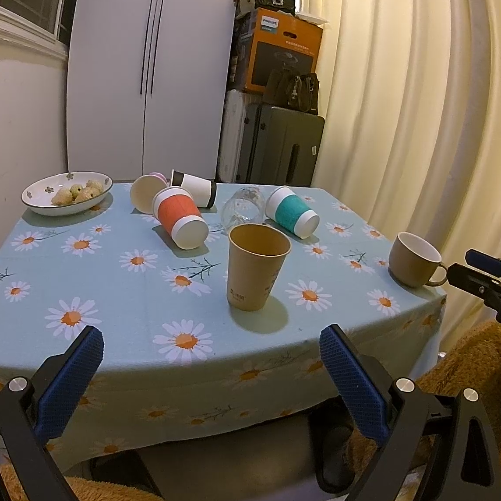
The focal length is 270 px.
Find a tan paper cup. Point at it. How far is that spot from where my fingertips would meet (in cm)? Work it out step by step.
Where the fingertips would meet: at (212, 323), depth ≈ 13.1 cm
Tan paper cup: at (247, 289), depth ≈ 30.0 cm
Ahead = object depth − fingertip depth = 30.0 − 13.1 = 16.9 cm
Right of the fingertips ≈ 3.8 cm
Down from the fingertips ≈ 0.6 cm
Total distance = √(ahead² + right² + down²) = √(16.9² + 3.8² + 0.6²) = 17.3 cm
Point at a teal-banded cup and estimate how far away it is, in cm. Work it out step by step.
Pixel: (286, 208)
Edges: (270, 196), (316, 228)
Size in the image = √((316 − 270)² + (228 − 196)²) = 56 px
Real size ≈ 10.6 cm
Depth = focal length × real size ÷ size in the image = 270 × 10.6 ÷ 56 = 51.1 cm
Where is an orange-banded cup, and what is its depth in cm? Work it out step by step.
Pixel: (176, 210)
Edges: (164, 227), (197, 208)
Size in the image = √((197 − 164)² + (227 − 208)²) = 38 px
Real size ≈ 5.8 cm
Depth = focal length × real size ÷ size in the image = 270 × 5.8 ÷ 38 = 41.2 cm
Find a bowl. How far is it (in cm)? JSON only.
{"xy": [37, 196], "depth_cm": 50.1}
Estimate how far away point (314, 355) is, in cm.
30.9
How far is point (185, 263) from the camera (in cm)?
38.7
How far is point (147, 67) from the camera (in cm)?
132.3
